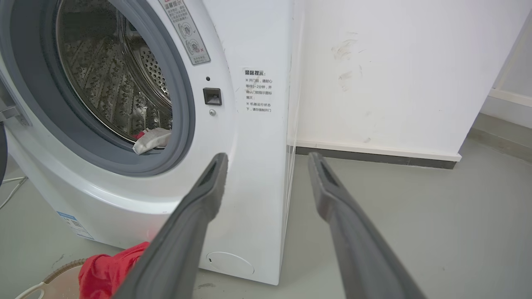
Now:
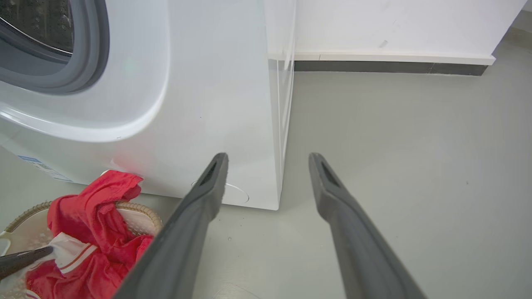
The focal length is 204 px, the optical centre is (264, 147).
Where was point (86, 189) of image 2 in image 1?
[124, 251]
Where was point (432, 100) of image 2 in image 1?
[411, 189]
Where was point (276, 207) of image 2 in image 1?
[276, 282]
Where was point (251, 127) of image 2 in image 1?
[267, 216]
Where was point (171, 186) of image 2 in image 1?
hidden
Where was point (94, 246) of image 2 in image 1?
out of view
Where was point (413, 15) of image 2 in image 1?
[388, 122]
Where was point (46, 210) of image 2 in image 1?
[81, 266]
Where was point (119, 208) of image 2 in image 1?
hidden
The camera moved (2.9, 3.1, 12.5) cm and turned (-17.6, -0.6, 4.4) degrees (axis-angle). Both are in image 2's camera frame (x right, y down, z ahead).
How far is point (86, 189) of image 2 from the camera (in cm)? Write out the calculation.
In image 1: (124, 251)
Lens distortion: too large to triangulate
Depth ~ 35.0 cm
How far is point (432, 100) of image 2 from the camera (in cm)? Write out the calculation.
In image 1: (411, 189)
Lens distortion: too large to triangulate
Depth ~ 64.3 cm
